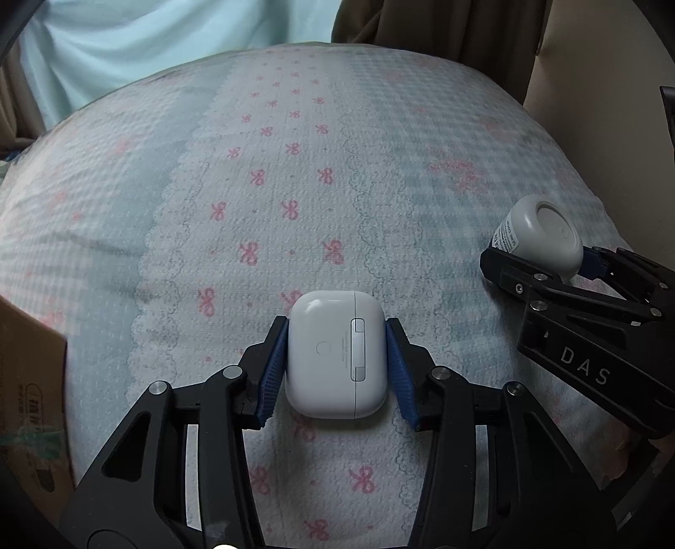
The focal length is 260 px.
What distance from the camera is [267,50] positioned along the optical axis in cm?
33.5

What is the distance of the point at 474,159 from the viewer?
196 millimetres

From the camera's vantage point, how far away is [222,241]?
0.472 feet

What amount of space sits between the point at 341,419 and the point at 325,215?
114mm

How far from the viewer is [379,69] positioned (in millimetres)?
297

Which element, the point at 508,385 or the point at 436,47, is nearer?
the point at 508,385

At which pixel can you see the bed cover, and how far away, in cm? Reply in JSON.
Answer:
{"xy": [294, 178], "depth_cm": 17.2}

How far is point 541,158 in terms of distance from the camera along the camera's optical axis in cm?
21.6

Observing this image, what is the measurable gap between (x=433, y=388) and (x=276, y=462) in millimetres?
80

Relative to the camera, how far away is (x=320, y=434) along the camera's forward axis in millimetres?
98

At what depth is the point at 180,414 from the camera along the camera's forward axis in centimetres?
5.9

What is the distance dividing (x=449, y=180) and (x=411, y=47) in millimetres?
494

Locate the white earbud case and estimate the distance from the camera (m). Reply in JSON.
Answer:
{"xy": [335, 352], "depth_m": 0.098}

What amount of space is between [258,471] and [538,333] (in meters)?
0.133

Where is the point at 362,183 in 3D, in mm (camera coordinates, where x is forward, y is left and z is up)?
(173, -18, 52)

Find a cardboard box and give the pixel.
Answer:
(28,380)

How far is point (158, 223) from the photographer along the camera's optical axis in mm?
149

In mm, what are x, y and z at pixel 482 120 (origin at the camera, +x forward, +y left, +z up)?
(240, -171, 163)

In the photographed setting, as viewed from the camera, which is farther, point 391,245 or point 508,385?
point 391,245

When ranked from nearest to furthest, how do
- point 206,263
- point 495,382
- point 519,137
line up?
1. point 495,382
2. point 206,263
3. point 519,137
